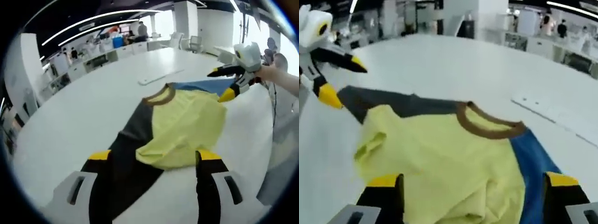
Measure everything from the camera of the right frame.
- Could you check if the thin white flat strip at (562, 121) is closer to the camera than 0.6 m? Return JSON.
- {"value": true}
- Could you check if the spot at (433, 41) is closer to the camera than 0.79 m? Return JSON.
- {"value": false}
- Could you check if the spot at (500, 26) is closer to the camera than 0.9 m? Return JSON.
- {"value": false}
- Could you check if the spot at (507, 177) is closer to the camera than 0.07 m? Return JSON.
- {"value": false}
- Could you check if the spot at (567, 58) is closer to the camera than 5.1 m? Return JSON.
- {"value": true}
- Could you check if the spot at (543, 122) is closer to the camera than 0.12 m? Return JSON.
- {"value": false}
